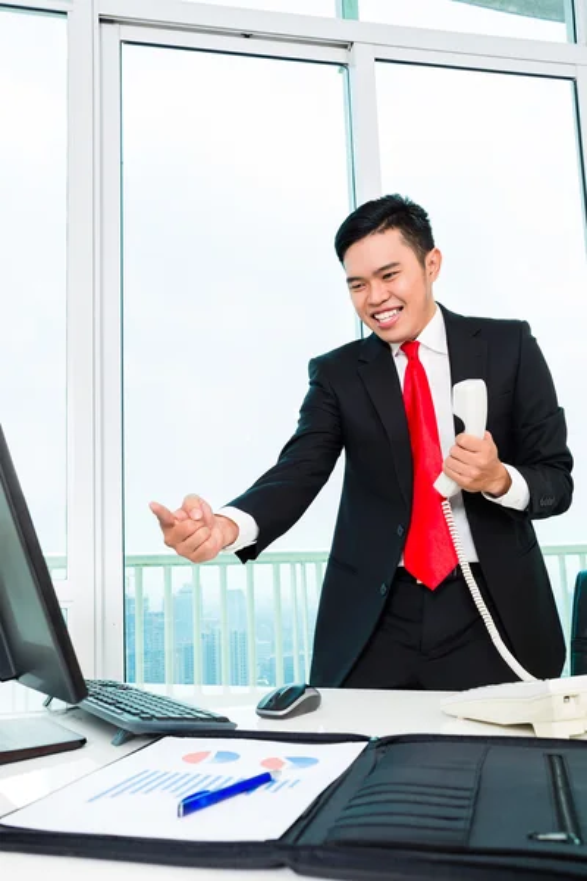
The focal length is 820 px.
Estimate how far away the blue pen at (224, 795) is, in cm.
68.9
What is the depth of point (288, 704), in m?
1.14
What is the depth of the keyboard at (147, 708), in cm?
103.9
